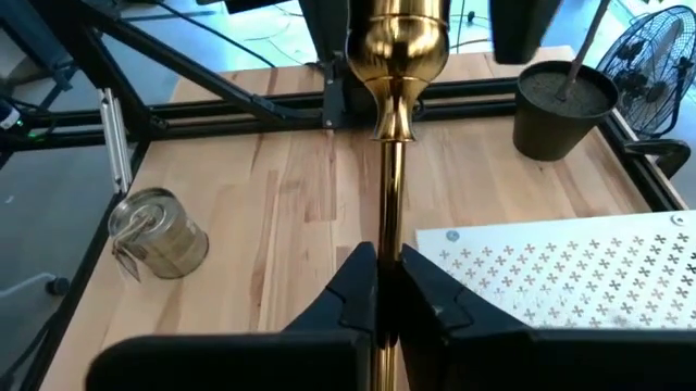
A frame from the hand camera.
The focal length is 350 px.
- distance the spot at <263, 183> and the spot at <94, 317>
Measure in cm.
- 26.5 cm
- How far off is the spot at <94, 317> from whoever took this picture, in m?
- 0.417 m
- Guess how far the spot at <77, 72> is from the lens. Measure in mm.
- 2445 mm
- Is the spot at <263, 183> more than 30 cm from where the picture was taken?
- Yes
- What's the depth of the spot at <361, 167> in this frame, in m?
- 0.530 m
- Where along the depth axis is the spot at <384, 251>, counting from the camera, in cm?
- 9.2 cm
